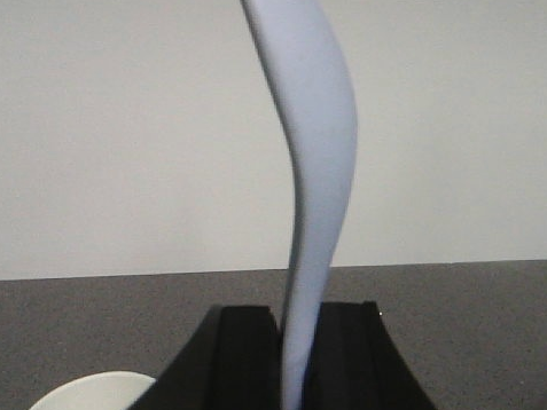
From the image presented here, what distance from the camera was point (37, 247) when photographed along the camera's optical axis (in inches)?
27.50

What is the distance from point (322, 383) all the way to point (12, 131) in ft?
2.09

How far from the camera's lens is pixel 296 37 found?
0.09 m

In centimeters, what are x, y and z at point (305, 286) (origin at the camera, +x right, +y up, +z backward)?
(0.5, -1.4, -9.3)

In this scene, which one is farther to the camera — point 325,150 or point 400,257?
point 400,257

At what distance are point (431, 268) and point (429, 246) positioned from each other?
3.0 cm

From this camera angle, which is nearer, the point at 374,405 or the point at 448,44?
the point at 374,405

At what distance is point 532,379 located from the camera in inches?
22.16

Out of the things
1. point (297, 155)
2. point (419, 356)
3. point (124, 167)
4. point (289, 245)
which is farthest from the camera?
point (289, 245)

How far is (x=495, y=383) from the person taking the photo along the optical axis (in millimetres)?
558

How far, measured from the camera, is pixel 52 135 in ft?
2.14

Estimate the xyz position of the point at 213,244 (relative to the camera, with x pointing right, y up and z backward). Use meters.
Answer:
(-0.077, -0.051, -0.732)

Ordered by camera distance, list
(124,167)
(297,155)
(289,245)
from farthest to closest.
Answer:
1. (289,245)
2. (124,167)
3. (297,155)

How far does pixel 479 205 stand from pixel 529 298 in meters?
0.14

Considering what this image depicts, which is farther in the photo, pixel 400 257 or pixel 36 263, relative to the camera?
pixel 400 257

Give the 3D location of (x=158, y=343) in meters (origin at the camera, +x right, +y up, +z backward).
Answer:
(-0.119, -0.144, -0.597)

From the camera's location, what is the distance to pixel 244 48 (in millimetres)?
649

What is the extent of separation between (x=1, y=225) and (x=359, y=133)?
17.37 inches

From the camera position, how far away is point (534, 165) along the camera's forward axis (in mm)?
760

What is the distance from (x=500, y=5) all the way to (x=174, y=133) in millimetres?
418

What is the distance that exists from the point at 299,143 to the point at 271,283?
25.45 inches

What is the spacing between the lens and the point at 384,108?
70.0cm

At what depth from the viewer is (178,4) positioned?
0.62 metres
